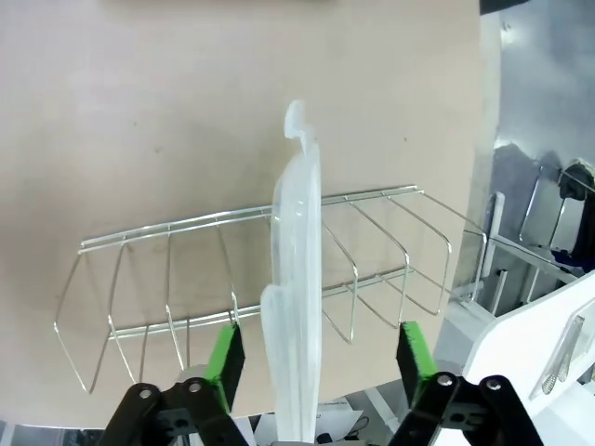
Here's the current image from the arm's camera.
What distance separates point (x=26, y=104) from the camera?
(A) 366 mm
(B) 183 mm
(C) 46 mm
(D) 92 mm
B
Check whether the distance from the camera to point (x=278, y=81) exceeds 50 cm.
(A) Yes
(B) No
B
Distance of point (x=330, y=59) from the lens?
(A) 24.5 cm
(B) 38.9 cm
A
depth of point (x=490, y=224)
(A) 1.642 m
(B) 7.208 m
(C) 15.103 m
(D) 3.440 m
A
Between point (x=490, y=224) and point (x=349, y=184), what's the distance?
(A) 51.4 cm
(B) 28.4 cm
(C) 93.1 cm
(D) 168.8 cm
D
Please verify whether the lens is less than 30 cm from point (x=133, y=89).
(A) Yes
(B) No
A
